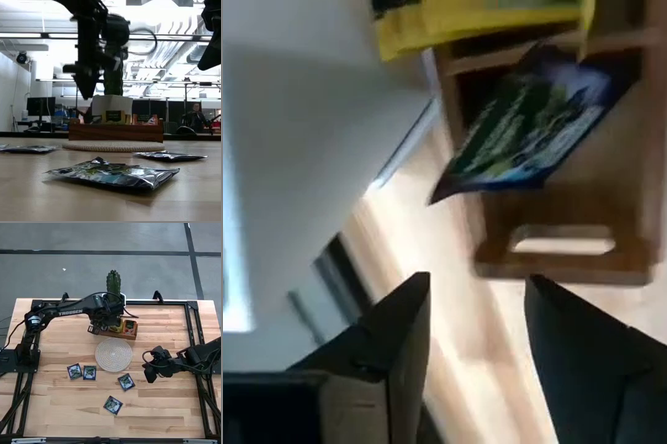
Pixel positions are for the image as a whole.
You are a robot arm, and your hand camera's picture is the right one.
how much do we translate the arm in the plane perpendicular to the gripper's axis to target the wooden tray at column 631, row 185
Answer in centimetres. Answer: 7 right, then 1 up
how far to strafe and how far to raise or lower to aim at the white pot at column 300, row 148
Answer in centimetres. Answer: 5 left, then 4 up
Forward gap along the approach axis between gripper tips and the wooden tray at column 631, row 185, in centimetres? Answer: 7
